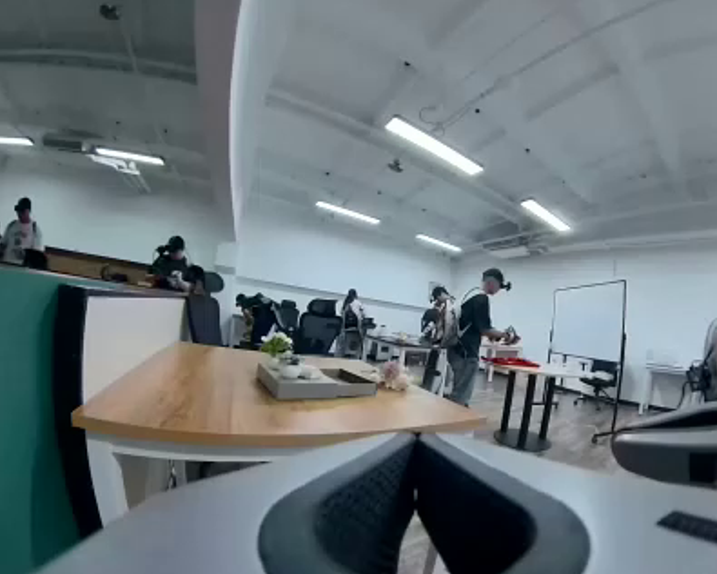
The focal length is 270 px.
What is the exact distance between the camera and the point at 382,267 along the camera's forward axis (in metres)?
6.390

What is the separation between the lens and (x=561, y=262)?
14.832 feet

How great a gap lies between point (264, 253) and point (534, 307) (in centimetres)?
560.1

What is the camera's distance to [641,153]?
2.385m

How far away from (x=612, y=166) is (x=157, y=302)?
5215mm

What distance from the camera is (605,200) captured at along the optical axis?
12.033 feet

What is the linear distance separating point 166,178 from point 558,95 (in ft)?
20.855

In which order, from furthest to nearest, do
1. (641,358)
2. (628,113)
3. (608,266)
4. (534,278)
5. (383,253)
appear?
(383,253), (534,278), (608,266), (641,358), (628,113)

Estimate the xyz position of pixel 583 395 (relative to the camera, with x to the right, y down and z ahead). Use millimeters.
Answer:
(3715, 1822, 3433)

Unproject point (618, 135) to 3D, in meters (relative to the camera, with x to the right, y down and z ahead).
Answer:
(3.242, -2.076, 2.343)

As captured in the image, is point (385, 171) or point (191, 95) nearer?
point (191, 95)

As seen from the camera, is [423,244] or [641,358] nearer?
[641,358]

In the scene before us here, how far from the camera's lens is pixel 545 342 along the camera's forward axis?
433.2cm

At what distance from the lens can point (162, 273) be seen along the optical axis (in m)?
2.788

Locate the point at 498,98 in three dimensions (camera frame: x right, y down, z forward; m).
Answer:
(1.538, -2.249, 2.602)

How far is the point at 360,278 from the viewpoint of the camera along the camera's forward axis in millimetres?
6237

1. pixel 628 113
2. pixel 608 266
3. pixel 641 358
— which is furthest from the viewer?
pixel 608 266

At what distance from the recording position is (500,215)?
5117mm

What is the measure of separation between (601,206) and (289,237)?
6.299 metres

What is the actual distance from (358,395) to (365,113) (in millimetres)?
3610

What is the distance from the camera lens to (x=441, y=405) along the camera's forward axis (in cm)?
81.6

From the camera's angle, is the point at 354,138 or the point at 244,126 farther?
the point at 354,138

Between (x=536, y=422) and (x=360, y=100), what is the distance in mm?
4458
